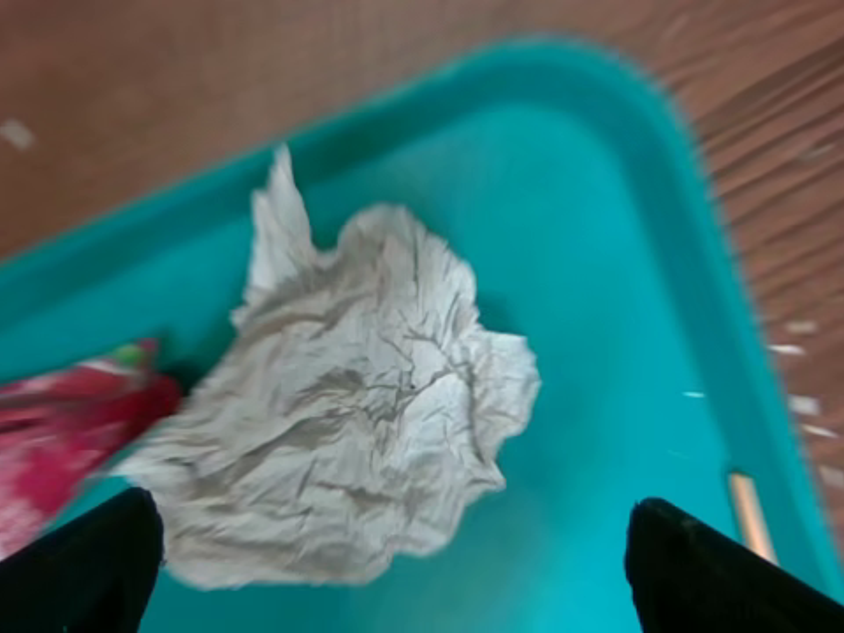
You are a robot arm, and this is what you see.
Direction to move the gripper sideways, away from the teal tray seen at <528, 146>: left.
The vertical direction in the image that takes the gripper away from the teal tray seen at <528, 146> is down.
